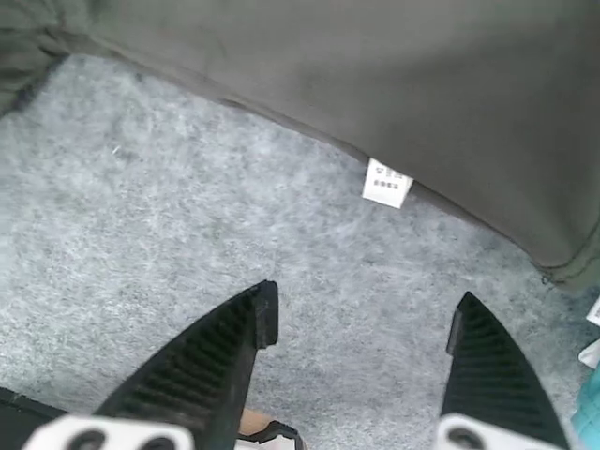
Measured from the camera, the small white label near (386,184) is 152mm away.
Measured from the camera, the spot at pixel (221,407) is 86mm away.
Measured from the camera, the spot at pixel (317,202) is 169mm away.
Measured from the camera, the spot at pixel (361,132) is 149mm away.
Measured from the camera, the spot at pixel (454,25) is 135mm away.
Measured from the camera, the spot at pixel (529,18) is 132mm away.
